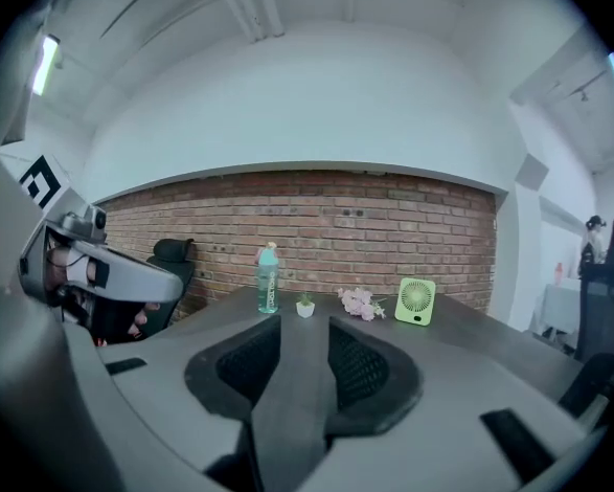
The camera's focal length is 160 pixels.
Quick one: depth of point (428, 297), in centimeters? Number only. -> 48.8
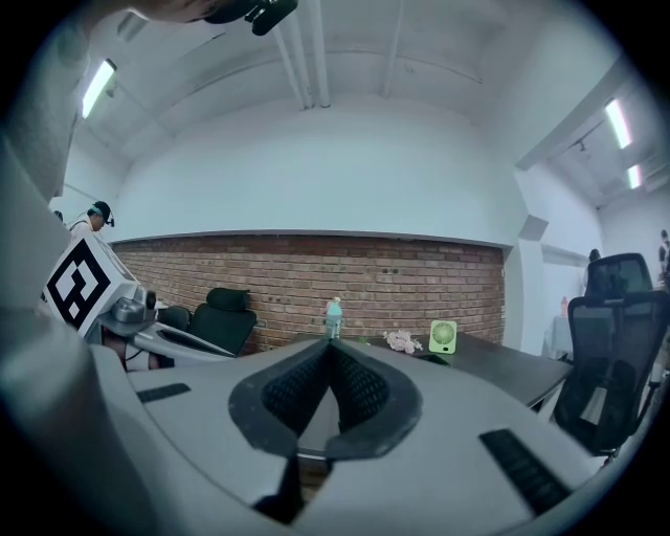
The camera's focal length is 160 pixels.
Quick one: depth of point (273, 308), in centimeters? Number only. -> 105.6
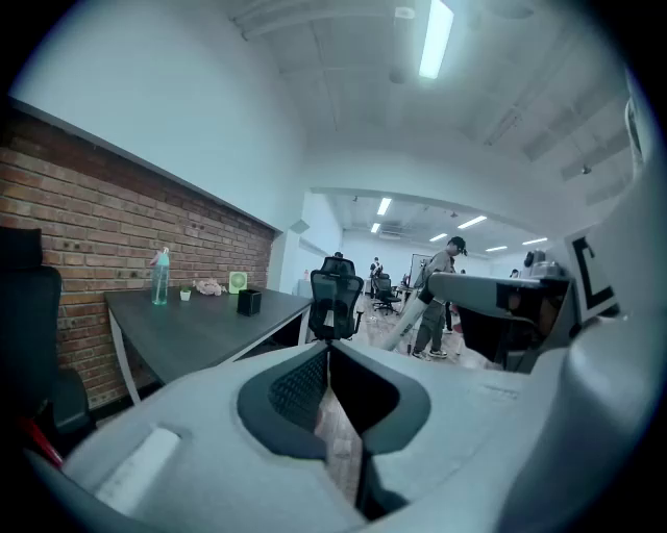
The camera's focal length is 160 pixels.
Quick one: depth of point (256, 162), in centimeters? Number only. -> 123.0
